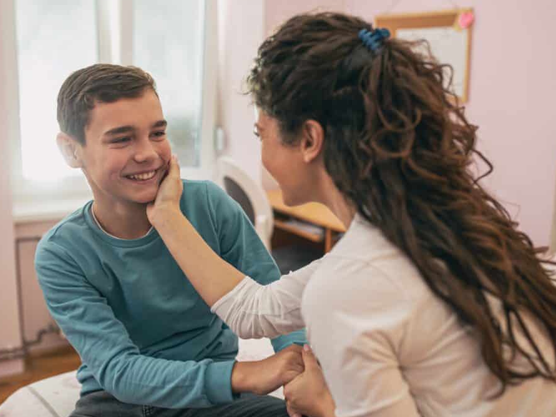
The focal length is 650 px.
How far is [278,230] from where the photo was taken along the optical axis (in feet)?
11.3

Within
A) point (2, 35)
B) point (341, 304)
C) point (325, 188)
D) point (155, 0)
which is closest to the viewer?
point (341, 304)

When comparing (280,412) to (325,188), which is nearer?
(325,188)

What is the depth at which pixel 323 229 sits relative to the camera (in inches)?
118

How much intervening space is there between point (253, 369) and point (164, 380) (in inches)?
6.6

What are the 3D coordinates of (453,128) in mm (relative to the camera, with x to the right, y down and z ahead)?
(259, -118, 950)

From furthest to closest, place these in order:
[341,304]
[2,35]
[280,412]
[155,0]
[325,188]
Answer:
[155,0] > [2,35] > [280,412] > [325,188] > [341,304]

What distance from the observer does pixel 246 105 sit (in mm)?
3584

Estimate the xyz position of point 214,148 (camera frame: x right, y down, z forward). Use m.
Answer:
(-0.37, -0.35, 3.78)

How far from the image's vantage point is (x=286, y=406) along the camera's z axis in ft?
4.24

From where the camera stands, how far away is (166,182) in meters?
1.33

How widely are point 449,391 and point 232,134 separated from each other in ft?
9.55

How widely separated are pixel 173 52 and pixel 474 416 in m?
3.02

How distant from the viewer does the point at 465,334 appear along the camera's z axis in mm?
861

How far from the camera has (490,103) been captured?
2848mm

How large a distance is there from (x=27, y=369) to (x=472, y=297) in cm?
258

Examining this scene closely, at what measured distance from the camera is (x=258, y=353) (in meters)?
1.78

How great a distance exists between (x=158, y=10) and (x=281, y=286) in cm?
266

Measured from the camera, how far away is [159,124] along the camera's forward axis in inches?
53.8

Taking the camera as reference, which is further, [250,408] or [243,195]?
[243,195]

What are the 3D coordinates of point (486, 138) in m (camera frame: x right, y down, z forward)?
(0.94, -0.32, 2.89)

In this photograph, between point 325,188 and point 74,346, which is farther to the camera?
point 74,346

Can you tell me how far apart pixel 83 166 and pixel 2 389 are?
5.74 ft
